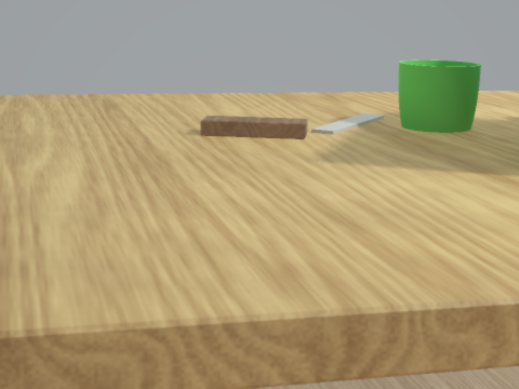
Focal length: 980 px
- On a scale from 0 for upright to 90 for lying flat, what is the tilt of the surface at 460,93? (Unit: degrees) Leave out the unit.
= 3
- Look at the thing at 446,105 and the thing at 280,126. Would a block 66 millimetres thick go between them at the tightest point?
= Yes.
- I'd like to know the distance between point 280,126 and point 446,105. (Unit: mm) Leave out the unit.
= 148
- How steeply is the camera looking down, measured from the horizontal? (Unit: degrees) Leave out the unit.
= 12
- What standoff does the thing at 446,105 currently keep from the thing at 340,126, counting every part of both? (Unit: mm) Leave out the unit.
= 28
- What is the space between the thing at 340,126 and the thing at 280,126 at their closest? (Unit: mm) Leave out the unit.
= 9
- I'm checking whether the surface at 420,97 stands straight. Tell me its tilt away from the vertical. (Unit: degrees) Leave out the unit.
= 4
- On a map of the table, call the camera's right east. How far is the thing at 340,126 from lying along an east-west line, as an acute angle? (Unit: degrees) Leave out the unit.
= 63
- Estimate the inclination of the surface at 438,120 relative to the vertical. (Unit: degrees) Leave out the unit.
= 10
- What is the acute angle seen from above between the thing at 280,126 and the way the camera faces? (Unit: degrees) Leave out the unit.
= 84
